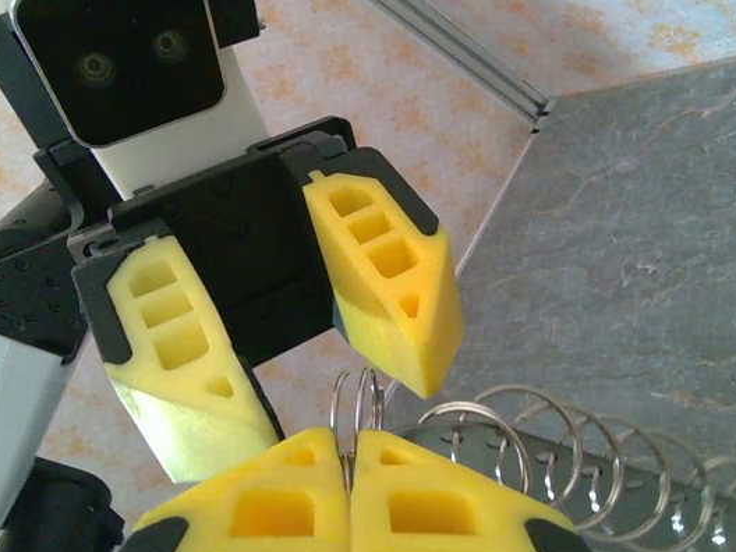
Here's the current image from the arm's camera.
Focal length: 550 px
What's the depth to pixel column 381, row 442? ~0.085 m
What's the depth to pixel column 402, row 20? ~0.743 m
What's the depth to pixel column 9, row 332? ~0.281 m
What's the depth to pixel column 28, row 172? ~0.658 m
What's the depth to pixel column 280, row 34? ~0.711 m
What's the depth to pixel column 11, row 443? ~0.313 m
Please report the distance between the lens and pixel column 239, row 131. ~0.161 m
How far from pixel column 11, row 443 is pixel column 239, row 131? ~0.266 m
